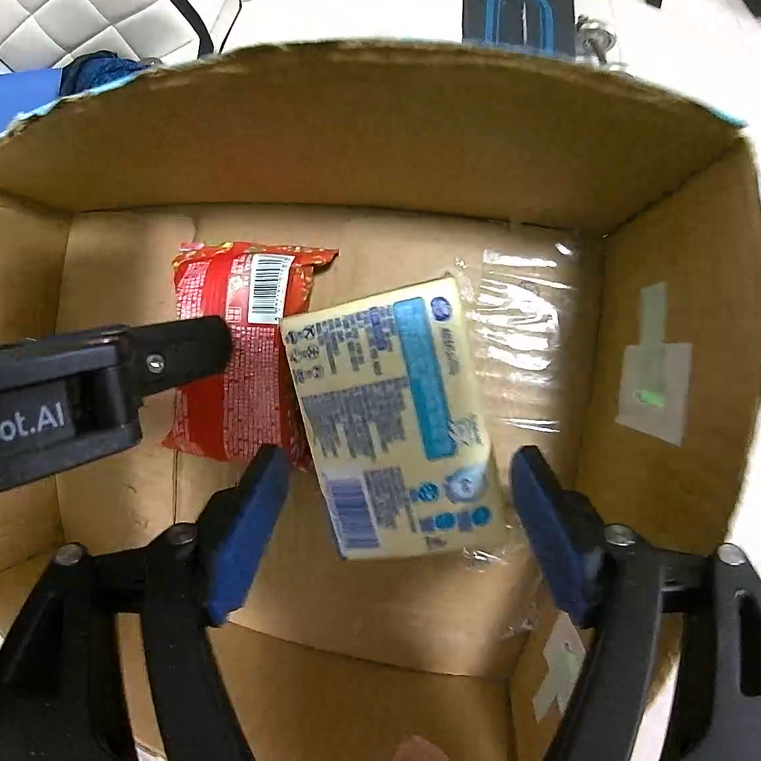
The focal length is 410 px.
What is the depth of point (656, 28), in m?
0.712
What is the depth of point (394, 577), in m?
0.174
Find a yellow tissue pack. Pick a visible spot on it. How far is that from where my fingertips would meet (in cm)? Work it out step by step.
Where the fingertips would meet: pixel (411, 452), depth ≈ 12.9 cm
Yellow tissue pack: pixel (400, 413), depth ≈ 13.6 cm
Ahead = object depth − fingertip depth = 13.6 − 12.9 = 0.7 cm
Right of the fingertips ≈ -0.3 cm
Down from the fingertips ≈ -1.2 cm
Total distance = √(ahead² + right² + down²) = √(0.7² + (-0.3)² + (-1.2)²) = 1.4 cm
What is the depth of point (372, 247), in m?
0.174
